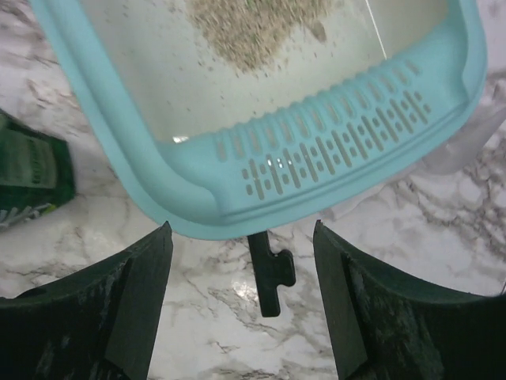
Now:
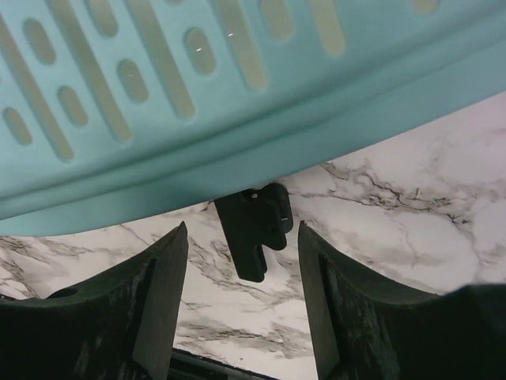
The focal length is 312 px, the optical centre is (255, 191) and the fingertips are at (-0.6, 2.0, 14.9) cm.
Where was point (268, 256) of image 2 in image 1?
[280, 298]
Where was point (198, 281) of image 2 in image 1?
[232, 325]
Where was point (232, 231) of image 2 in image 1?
[262, 279]
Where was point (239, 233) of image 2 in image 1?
[266, 279]
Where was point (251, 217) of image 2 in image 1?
[274, 266]
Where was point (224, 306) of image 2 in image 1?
[249, 347]
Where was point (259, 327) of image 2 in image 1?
[272, 365]
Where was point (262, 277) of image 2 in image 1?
[279, 312]
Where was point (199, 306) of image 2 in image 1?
[231, 349]
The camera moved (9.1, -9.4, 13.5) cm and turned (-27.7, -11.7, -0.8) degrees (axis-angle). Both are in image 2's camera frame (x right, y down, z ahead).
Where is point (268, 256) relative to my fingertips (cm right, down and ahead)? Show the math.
Same point in image 1: (280, 298)
Lens distortion: small
With the camera's turn undone = (280, 298) rotated by (27.7, 11.7, 0.8) degrees = (344, 144)
Parallax in y = 144 - 256 = -112 px
Pixels from centre = 144 - 191 = -47 px
Depth = (focal length · move down - pixels from centre · move ahead) / parallax = (312 · (-9.4) - (-47) · 13.5) / (-112) = (-2932.8 - (-634.5)) / (-112) = -2298.3 / (-112) = 20.5 cm
Right of the camera = (x - centre x) · depth / focal length = (268 - 255) · 20.5 / 312 = 0.9 cm
Down from the camera = (y - centre y) · depth / focal length = (256 - 191) · 20.5 / 312 = 4.3 cm
From the fingertips = (right, down, depth) - fingertips = (0.9, 4.3, 20.5) - (-0.6, 2.0, 14.9) = (1.5, 2.3, 5.6) cm
Would the fingertips close on that exact spot? no
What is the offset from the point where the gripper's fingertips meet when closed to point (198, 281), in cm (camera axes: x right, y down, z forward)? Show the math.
Same point in image 1: (232, 325)
Lens distortion: small
With the camera's turn undone = (232, 325) rotated by (27.7, 11.7, 0.8) degrees = (296, 167)
Parallax in y = 167 - 281 = -114 px
Pixels from centre = 167 - 191 = -24 px
Depth = (focal length · move down - pixels from centre · move ahead) / parallax = (312 · (-9.4) - (-24) · 13.5) / (-114) = (-2932.8 - (-324)) / (-114) = -2608.8 / (-114) = 22.9 cm
Right of the camera = (x - centre x) · depth / focal length = (198 - 255) · 22.9 / 312 = -4.2 cm
Down from the camera = (y - centre y) · depth / focal length = (281 - 191) · 22.9 / 312 = 6.6 cm
From the fingertips = (right, down, depth) - fingertips = (-4.2, 6.6, 22.9) - (-0.6, 2.0, 14.9) = (-3.6, 4.6, 8.0) cm
Would the fingertips close on that exact spot? no
